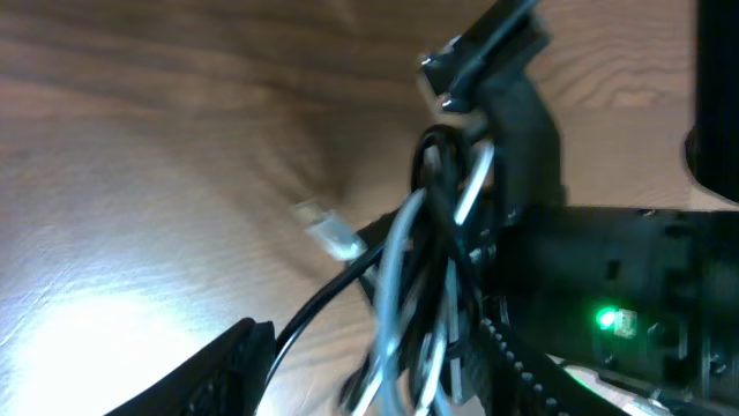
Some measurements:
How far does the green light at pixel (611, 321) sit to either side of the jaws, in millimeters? Right 68mm
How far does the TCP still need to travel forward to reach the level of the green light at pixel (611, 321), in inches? 0.4in
